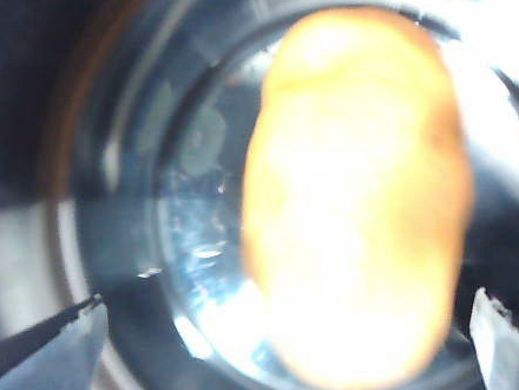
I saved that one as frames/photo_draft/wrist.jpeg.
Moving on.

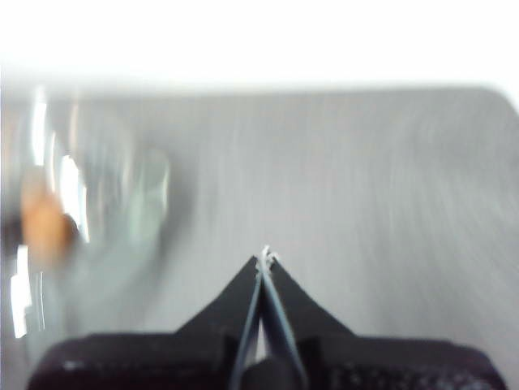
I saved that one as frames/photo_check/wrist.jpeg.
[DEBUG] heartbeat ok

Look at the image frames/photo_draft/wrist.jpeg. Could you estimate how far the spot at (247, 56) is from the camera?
0.180 m
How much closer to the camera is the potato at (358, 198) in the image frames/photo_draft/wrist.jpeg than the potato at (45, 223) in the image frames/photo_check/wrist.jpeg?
0.300 m
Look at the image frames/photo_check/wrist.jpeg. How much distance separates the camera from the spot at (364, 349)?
0.056 m
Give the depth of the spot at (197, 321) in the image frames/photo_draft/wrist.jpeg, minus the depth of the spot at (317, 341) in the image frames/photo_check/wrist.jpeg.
0.121 m
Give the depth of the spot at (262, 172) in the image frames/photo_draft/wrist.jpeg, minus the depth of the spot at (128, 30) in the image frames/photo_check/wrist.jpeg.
-0.595 m
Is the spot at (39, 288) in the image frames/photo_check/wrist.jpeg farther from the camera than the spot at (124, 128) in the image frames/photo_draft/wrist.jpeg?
yes
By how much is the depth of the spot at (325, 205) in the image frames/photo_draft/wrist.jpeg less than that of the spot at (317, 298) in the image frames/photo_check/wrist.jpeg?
0.355 m
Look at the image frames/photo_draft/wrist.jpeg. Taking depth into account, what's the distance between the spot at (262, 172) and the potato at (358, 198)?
0.022 m
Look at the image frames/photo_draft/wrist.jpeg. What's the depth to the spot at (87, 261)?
0.181 m
